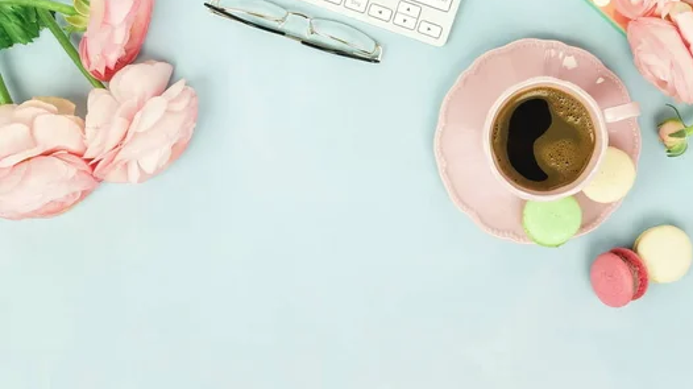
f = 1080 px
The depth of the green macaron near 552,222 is 31.0 in.
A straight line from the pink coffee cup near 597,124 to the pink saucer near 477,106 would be 3.7 in long.
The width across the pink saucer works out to 6.0 in.
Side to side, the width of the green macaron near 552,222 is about 1.7 in.
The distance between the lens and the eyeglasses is 32.3 in.
